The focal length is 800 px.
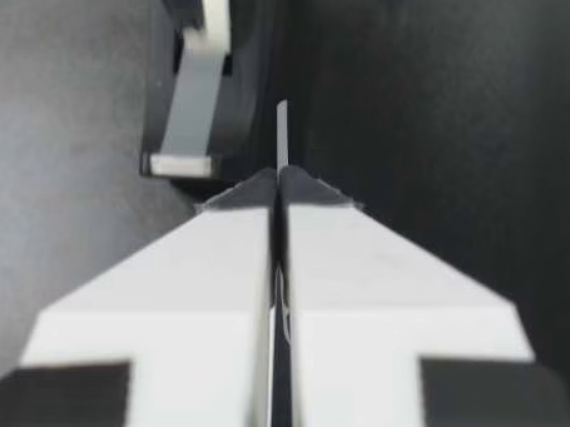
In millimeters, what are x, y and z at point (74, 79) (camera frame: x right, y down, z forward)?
(-106, -68, 401)

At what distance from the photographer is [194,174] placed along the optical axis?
32.9 cm

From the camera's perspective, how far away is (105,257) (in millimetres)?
383

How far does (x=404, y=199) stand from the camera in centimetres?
37.4

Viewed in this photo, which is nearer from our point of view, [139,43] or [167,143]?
[167,143]

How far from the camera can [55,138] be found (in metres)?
0.40

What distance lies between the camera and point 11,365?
376 mm

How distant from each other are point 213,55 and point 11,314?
0.16 meters

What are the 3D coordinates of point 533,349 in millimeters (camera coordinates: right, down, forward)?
(110, 61, 357)

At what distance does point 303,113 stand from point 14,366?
183 mm

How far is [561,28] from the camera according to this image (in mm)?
382

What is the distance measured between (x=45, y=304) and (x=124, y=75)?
0.12 meters

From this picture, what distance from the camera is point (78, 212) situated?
38.8cm

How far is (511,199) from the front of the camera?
370 millimetres

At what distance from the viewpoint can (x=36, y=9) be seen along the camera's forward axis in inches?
16.09

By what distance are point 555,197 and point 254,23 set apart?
0.16 m

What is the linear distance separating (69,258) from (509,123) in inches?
8.62

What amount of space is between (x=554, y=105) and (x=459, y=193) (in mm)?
61

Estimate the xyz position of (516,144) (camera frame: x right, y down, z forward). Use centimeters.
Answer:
(10.8, -3.2, 37.4)
